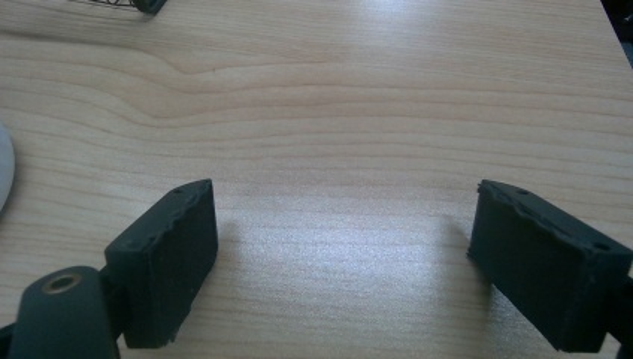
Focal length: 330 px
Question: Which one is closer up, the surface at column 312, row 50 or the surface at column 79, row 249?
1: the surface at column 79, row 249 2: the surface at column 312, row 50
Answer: 1: the surface at column 79, row 249

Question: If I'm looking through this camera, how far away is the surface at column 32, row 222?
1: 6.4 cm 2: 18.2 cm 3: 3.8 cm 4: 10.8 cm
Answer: 4: 10.8 cm

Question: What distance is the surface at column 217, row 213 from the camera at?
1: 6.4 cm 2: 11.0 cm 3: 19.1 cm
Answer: 2: 11.0 cm

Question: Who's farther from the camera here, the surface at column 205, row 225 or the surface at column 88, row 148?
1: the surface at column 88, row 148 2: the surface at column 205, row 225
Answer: 1: the surface at column 88, row 148

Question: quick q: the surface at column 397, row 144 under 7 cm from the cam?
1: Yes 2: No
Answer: 2: No

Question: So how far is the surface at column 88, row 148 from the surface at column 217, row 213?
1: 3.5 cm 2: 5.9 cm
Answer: 2: 5.9 cm

